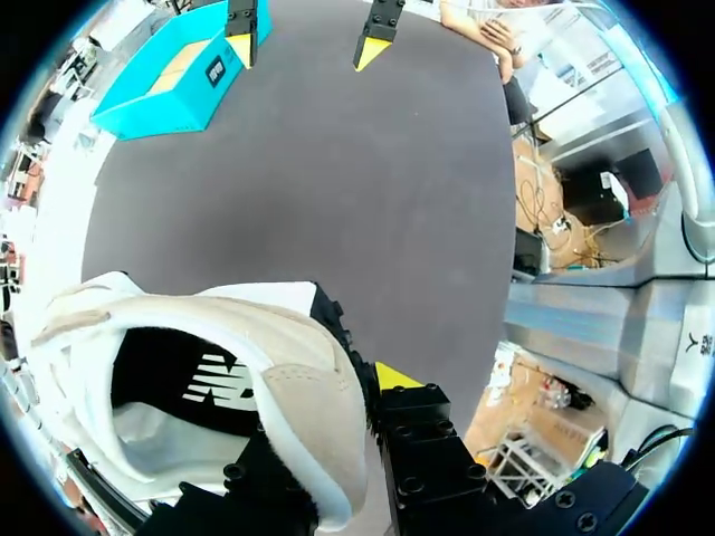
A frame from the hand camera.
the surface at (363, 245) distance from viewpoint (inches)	14.2
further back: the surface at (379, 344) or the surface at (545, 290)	surface at (545, 290)
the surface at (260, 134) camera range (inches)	13.3
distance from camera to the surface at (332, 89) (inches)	14.0
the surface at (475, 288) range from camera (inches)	15.3
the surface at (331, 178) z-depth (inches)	14.0
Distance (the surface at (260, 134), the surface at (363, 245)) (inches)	10.6
